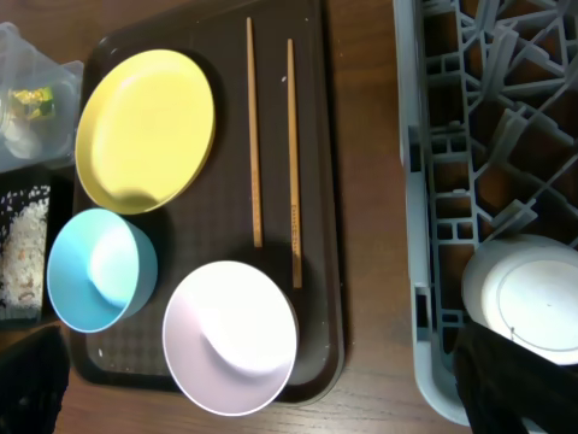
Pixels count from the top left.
Q: Left or right of the gripper: the small white cup at (x=541, y=294)?
A: Right
Q: Looking at this frame, how far are the fingertips from the black tray at (x=199, y=228)?
A: 30.1 cm
Q: What is the forward (approach-axis) distance from the jaw tips to the small white cup at (x=541, y=294)?
A: 8.4 cm
